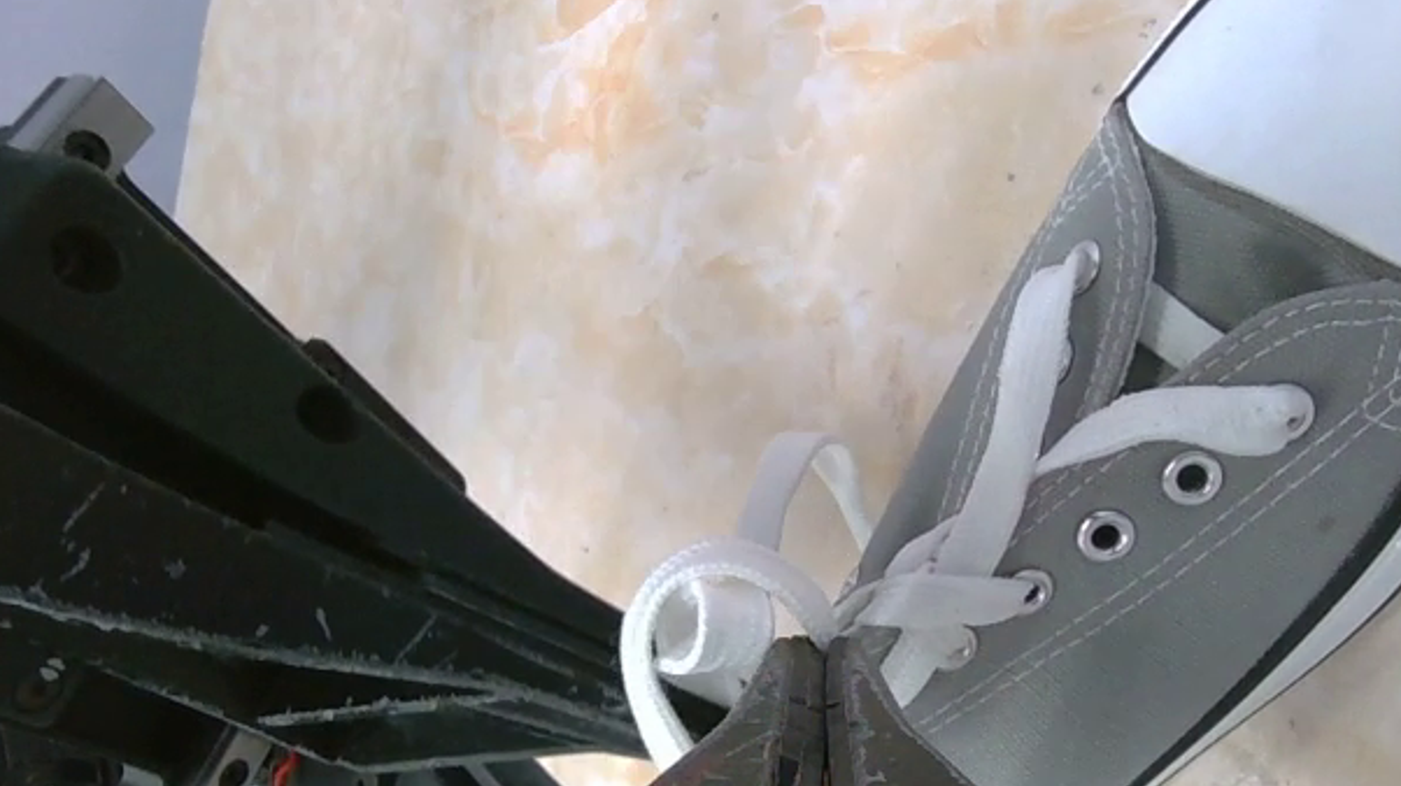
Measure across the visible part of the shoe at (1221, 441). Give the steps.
True span ≈ 8.6 cm
Edge pixels: (1024, 255), (1388, 599)
Apparent span = √((1388 - 1024)² + (599 - 255)²) = 501 px
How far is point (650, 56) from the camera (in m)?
0.308
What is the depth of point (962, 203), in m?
0.239
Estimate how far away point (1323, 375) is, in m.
0.150
